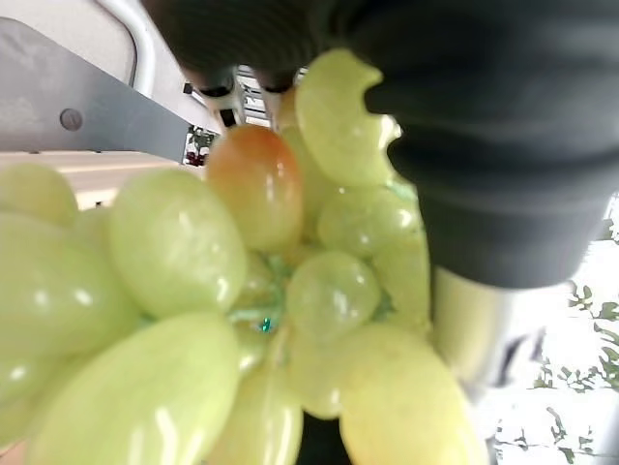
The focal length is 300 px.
Prompt: the depth at the surface at column 106, row 80? In metres, please. Answer in JSON.
Response: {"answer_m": 0.361}

Prompt: what depth is the surface at column 397, row 194 at
In metres, please. Answer in JSON.
Response: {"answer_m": 0.102}

Prompt: how far between the surface at column 353, row 88 and the surface at column 240, row 314
In metres, please. Answer in JSON.
Response: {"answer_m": 0.071}

Prompt: Which is nearest the camera out of the surface at column 240, row 314 and the surface at column 208, row 367? Answer in JSON.
Response: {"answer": "surface at column 208, row 367"}

